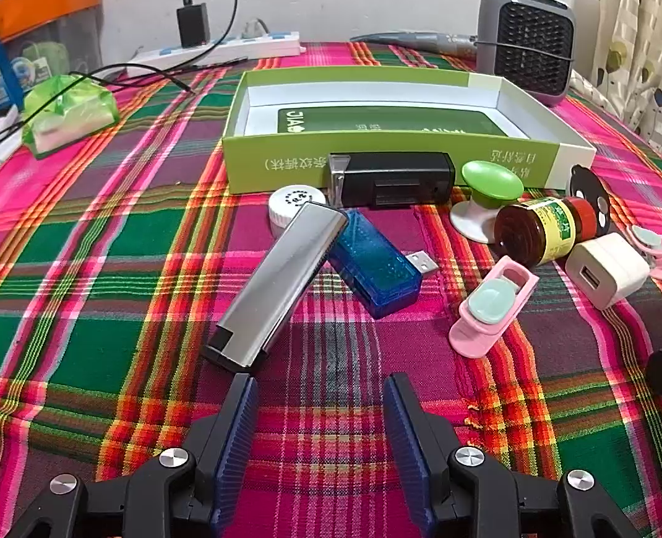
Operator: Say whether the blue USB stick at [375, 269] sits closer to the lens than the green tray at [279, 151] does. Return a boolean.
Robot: True
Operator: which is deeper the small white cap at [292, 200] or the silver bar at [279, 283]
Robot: The small white cap.
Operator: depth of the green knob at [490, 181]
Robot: ~17.1 cm.
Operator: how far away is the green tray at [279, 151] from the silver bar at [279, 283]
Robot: ~8.6 cm.
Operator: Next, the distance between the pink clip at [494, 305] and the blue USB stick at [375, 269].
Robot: ~4.9 cm.
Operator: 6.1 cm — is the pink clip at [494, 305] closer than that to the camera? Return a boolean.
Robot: False
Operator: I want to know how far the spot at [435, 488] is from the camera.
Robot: ~6.8 cm.
